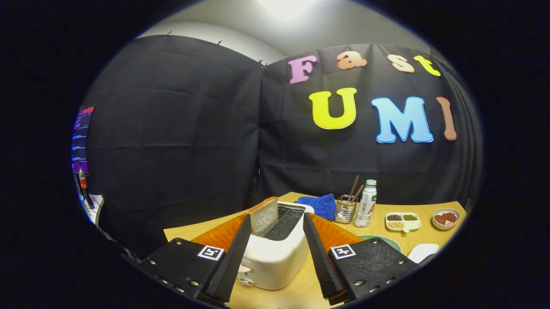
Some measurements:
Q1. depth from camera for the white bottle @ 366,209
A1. 15.5 inches

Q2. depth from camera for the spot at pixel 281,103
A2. 41.1 inches

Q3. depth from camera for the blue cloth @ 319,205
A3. 21.0 inches

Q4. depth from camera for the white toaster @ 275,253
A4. 5.2 inches

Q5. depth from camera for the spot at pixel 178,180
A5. 27.5 inches

